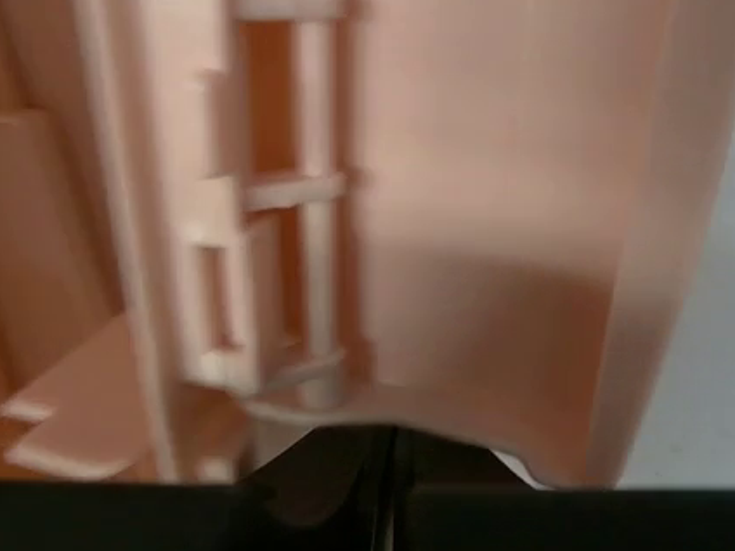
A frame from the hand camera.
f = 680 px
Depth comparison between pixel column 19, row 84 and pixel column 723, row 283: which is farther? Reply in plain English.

In terms of distance to the camera, between pixel column 19, row 84 and pixel column 723, row 283 the larger belongs to pixel column 19, row 84.

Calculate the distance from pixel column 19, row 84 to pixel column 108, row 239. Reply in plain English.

Pixel column 19, row 84 and pixel column 108, row 239 sit about 4.8 cm from each other.

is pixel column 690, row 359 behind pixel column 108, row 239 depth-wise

No

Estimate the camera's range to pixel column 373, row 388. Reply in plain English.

From the lens, pixel column 373, row 388 is about 10.4 cm away.

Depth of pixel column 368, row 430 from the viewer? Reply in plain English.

Seen from the camera, pixel column 368, row 430 lies at a depth of 9.9 cm.

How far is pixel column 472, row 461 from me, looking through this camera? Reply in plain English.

The depth of pixel column 472, row 461 is 8.6 cm.

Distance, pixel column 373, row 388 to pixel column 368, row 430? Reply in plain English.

Between pixel column 373, row 388 and pixel column 368, row 430, the distance is 0.7 cm.

